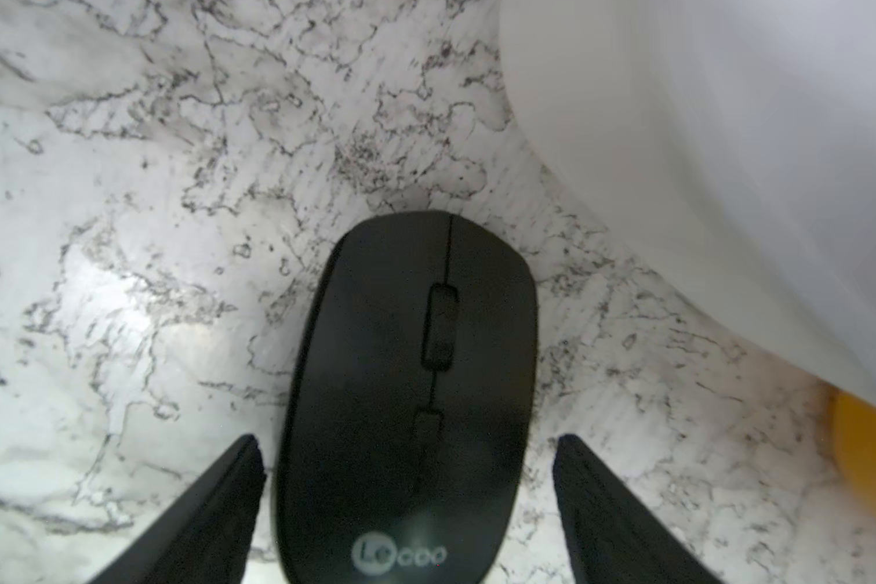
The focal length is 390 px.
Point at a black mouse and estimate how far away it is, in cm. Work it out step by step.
Pixel: (413, 385)
Endpoints: (291, 392), (527, 430)
Apparent size = √((527 − 291)² + (430 − 392)²) = 239 px
Physical size ≈ 5.7 cm
Distance = focal length × physical size ÷ apparent size = 390 × 5.7 ÷ 239 = 9.3 cm
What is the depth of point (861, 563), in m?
0.155
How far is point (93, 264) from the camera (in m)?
0.096
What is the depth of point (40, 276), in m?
0.094
